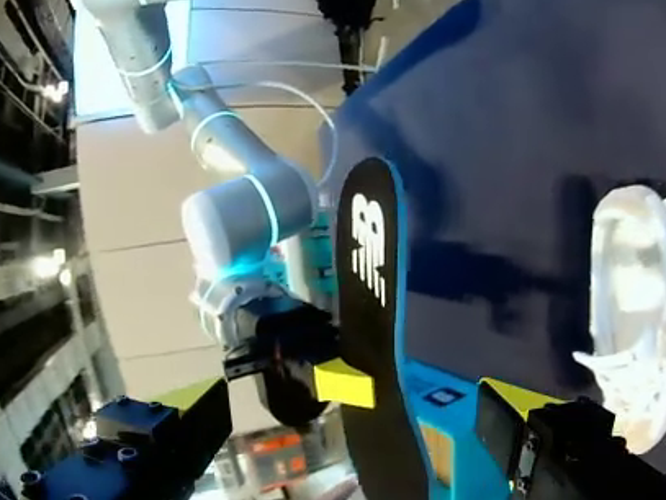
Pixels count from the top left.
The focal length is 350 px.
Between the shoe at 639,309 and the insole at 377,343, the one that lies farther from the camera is the shoe.
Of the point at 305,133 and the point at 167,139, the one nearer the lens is the point at 167,139.
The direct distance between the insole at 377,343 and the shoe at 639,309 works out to 28.7 centimeters.
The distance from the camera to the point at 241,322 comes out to 32.0 centimeters.
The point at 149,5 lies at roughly 31.4 centimeters from the camera.
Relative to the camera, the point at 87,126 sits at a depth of 158.6 centimeters.
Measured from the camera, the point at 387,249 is 17.1 centimeters away.
